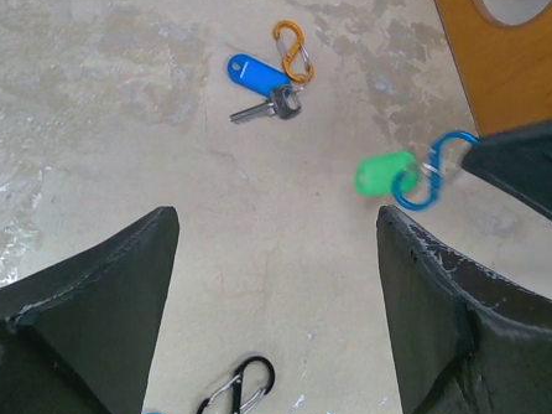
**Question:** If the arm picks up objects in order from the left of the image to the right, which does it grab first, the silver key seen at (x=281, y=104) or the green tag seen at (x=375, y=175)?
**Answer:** the silver key

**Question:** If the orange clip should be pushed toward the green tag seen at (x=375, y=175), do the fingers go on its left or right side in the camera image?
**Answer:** left

